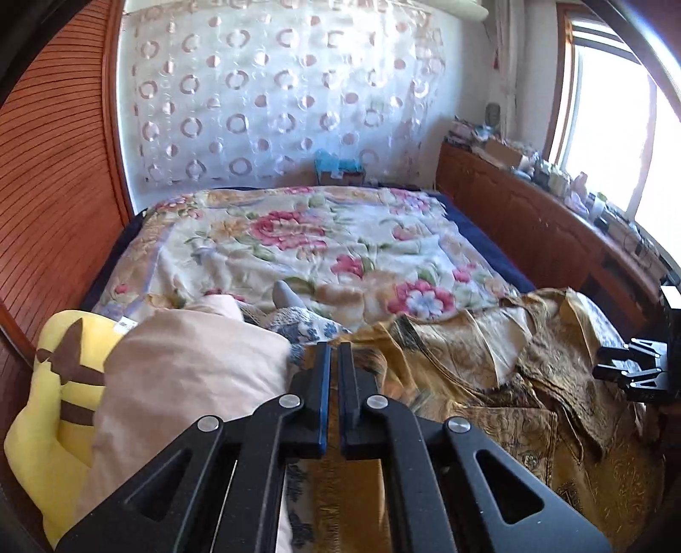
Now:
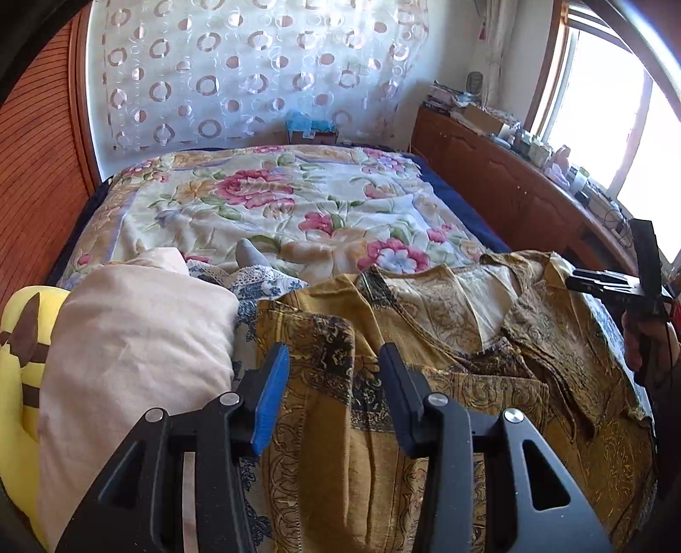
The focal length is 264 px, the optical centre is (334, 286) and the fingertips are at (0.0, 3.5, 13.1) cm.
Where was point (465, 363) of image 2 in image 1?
[482, 398]
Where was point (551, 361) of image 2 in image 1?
[561, 392]
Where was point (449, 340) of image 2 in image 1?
[469, 378]
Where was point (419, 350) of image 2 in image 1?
[442, 387]
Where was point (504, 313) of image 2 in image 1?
[519, 352]
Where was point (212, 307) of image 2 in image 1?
[269, 351]
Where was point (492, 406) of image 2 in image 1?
[504, 433]
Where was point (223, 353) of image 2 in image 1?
[281, 389]
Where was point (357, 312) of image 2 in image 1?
[391, 355]
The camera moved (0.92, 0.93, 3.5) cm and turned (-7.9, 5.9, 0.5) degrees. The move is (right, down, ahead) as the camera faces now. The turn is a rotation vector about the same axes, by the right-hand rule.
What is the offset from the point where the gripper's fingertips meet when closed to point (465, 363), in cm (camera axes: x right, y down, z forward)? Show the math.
Same point in image 1: (482, 398)
Lens distortion: too large to triangulate
Depth: about 17.3 cm
Right of the camera: about 9.8 cm
Down from the camera: about 5.8 cm
From the fingertips = (right, down, depth) - fingertips = (9.8, 5.8, 17.3) - (0.0, 3.5, 13.1) = (9.8, 2.3, 4.2) cm
Between the fingers? no
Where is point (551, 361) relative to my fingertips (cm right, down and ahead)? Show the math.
Same point in image 1: (561, 392)
Lens distortion: too large to triangulate
Depth: about 16.3 cm
Right of the camera: about 18.8 cm
Down from the camera: about 6.5 cm
From the fingertips = (right, down, depth) - fingertips = (18.8, 6.5, 16.3) - (0.0, 3.5, 13.1) = (18.8, 3.0, 3.2) cm
Between the fingers? no
